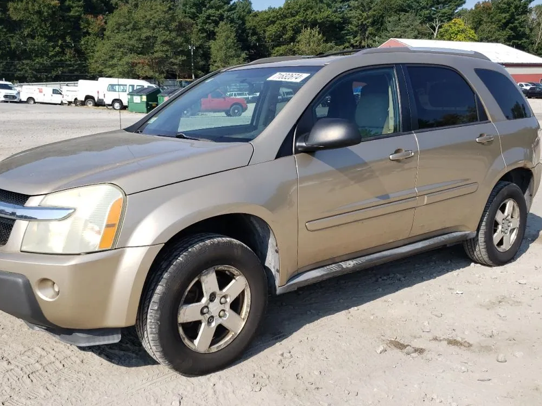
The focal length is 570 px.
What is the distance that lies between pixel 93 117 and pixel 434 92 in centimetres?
2632

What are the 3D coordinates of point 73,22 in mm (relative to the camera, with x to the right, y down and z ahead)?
(-27076, -24730, 77795)

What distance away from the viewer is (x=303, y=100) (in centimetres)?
374

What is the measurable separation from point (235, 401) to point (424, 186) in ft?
7.23

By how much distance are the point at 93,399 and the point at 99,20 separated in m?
84.1

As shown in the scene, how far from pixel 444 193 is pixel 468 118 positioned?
756 mm

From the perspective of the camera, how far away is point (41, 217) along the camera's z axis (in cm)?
290

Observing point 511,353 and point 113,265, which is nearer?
point 113,265

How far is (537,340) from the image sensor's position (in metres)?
3.84

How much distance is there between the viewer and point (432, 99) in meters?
4.56

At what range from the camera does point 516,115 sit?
209 inches

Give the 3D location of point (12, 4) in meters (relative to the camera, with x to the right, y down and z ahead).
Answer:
(-33.13, -25.45, 72.64)

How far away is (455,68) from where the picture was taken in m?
4.88

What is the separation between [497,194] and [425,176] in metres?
1.09

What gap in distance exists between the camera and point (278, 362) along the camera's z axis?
350 cm

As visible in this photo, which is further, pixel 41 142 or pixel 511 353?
pixel 41 142

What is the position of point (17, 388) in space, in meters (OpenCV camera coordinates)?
(-1.41, 1.03, 3.15)

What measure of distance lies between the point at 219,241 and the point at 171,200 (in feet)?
1.20

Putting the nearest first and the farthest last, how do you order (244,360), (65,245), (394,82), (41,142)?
(65,245) → (244,360) → (394,82) → (41,142)

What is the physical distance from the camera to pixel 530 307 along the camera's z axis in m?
4.40

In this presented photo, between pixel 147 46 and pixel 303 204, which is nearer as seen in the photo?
pixel 303 204

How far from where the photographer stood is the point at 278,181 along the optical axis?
3484mm

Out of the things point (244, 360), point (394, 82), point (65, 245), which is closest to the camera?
point (65, 245)
